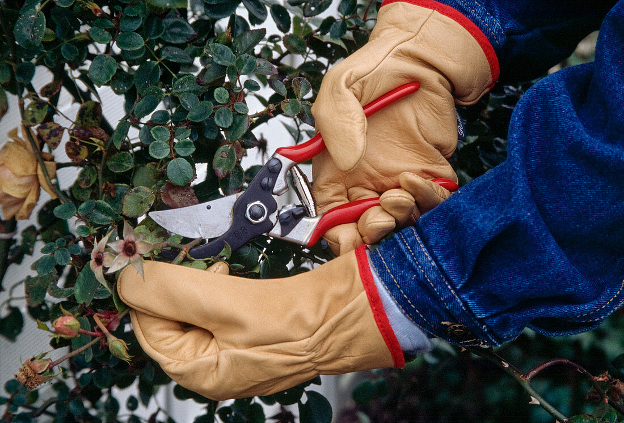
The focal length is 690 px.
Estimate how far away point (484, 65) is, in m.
0.536
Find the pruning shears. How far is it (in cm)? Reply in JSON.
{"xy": [264, 201], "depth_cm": 52.0}
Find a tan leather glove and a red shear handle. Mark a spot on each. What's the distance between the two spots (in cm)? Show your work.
Tan leather glove: pixel (260, 325), depth ≈ 48.2 cm
Red shear handle: pixel (357, 211), depth ≈ 52.4 cm
Offset in the image plane ≈ 10.7 cm
Depth offset = 52.4 − 48.2 = 4.2 cm
Straight-line distance = √(offset in the image plane² + depth offset²) = √(10.7² + 4.2²) = 11.5 cm
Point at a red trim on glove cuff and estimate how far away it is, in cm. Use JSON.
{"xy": [379, 308], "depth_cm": 48.4}
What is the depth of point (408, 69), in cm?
51.6
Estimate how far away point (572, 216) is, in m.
0.459
